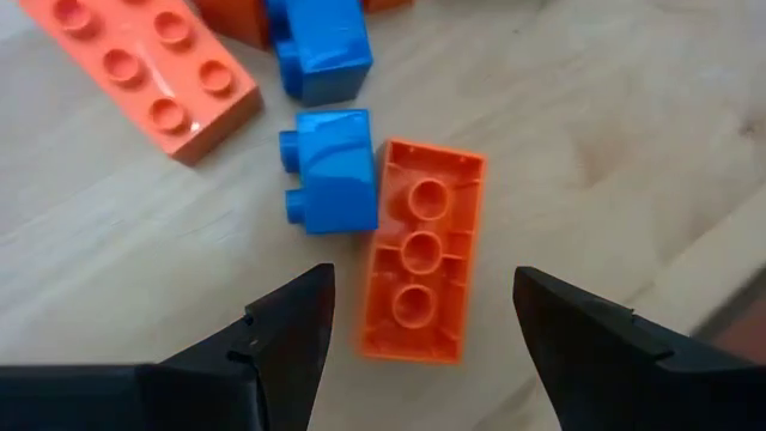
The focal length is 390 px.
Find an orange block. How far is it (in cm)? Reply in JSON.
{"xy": [432, 181], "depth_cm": 11.2}
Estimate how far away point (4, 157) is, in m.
0.112
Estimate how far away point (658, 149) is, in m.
0.162
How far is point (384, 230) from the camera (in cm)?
11.5
